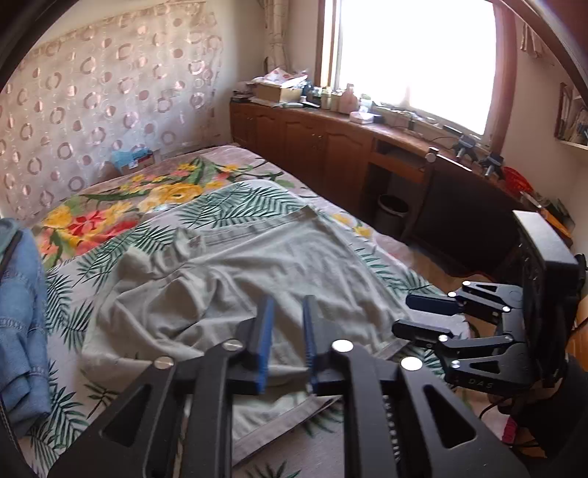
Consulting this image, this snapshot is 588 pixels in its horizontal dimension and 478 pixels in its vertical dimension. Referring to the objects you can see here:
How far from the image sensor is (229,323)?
0.206 meters

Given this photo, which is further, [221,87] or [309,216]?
[221,87]

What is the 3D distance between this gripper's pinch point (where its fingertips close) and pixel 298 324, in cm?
9.0

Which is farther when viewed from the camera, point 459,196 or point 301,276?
point 459,196

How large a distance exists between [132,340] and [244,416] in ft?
0.440

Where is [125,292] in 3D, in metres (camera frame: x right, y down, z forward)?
(-0.201, 0.055, 0.224)

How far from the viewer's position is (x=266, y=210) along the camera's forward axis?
36.6 centimetres

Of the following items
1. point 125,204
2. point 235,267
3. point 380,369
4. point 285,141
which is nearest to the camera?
point 380,369

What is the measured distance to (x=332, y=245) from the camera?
1.012ft

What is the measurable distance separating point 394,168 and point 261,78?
1.289 m

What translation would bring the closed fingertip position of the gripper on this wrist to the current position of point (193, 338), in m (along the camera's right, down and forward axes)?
(-0.088, 0.049, 0.055)

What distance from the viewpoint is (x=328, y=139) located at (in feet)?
4.195

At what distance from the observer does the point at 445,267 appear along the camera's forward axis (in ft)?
2.138

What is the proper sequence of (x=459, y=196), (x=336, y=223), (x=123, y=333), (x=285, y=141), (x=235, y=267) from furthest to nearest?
(x=285, y=141)
(x=459, y=196)
(x=336, y=223)
(x=235, y=267)
(x=123, y=333)

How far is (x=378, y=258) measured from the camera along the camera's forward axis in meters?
0.295

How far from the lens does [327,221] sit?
1.147ft

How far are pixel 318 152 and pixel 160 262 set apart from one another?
1.340 m

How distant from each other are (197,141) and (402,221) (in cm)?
177.9

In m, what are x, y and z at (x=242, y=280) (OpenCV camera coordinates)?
(-0.051, 0.037, 0.248)

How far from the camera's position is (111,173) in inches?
53.69

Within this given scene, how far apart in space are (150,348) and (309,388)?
0.151 m

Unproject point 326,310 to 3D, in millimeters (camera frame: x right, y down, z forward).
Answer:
(40, 65, 227)

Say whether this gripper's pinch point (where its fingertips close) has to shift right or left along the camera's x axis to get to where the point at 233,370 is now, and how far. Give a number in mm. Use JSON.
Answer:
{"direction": "left", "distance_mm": 19}

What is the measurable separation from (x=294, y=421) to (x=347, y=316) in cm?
11.9

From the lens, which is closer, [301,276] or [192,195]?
[301,276]

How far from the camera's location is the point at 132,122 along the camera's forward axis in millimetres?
1296

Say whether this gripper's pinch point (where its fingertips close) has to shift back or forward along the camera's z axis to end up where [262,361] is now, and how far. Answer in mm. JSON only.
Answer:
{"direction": "back", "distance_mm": 56}
